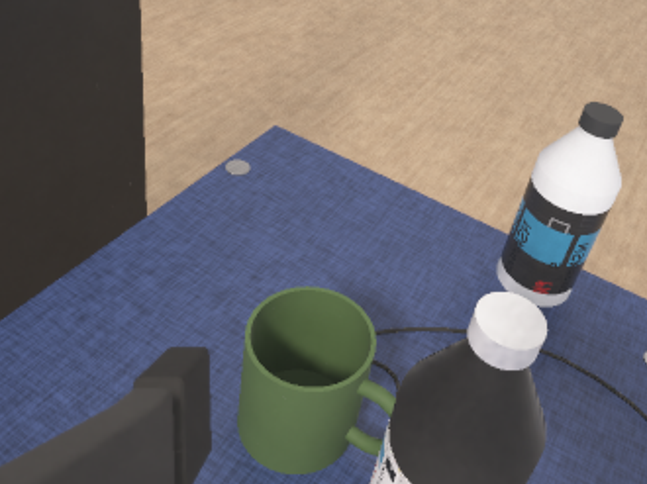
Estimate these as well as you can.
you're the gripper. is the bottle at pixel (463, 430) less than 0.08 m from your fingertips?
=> Nope.
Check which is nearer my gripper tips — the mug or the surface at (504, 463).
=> surface at (504, 463)
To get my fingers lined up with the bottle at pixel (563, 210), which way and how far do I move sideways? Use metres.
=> right by 0.126
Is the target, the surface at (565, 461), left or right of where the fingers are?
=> right
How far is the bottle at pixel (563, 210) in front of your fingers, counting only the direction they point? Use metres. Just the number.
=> 0.401
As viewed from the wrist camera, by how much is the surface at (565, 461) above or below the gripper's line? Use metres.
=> down by 0.177
